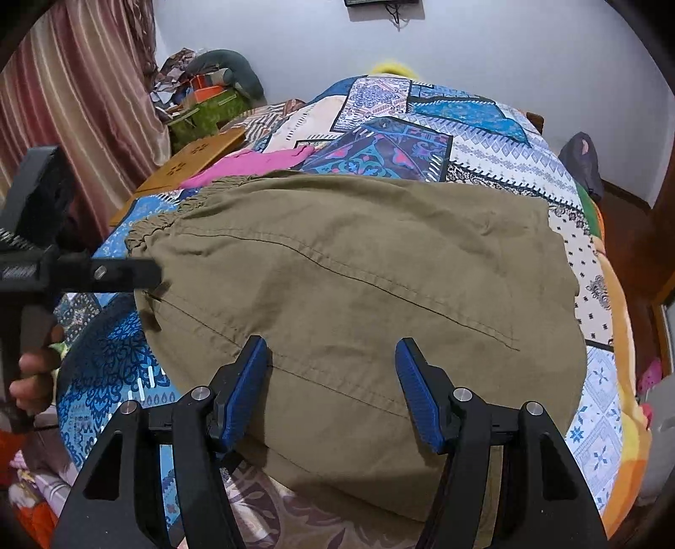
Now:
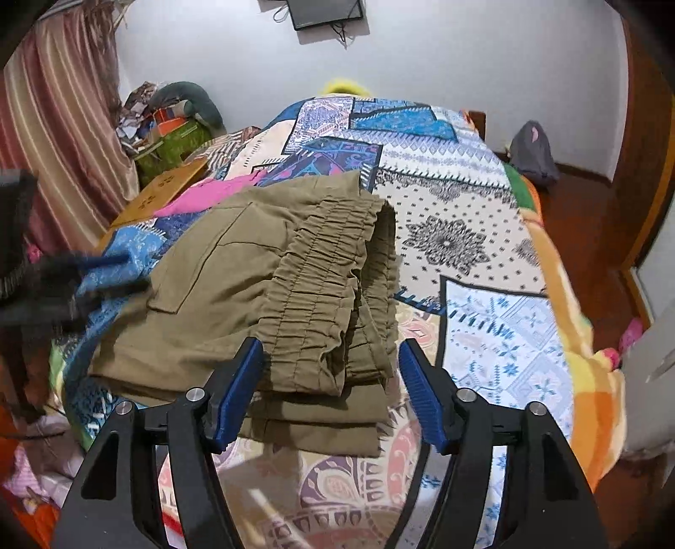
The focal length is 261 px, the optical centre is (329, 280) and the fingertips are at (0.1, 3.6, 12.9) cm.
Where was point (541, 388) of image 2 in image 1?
[598, 456]
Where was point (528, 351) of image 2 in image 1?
[593, 413]
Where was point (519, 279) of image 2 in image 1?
[591, 325]
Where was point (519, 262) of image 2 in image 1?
[593, 304]
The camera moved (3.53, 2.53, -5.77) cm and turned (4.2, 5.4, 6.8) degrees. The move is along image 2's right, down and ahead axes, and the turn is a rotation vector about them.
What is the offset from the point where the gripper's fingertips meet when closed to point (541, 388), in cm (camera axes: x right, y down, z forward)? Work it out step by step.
Same point in image 1: (598, 456)
Lens distortion: too large to triangulate
Depth: about 13.9 cm
Right of the camera: about 16.5 cm
Down from the camera: about 8.4 cm
Offset = (right, down, depth) - fingertips = (16.5, 8.4, 13.9) - (0.1, 3.6, 12.9) = (16.4, 4.8, 1.0) cm
Between the fingers? no
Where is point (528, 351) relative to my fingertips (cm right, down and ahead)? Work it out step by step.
Same point in image 1: (593, 413)
Lens distortion: too large to triangulate
Depth: about 16.7 cm
Right of the camera: about 16.8 cm
Down from the camera: about 6.0 cm
Offset = (right, down, depth) - fingertips = (16.8, 6.0, 16.7) - (0.1, 3.6, 12.9) = (16.7, 2.4, 3.8) cm
Between the fingers? no
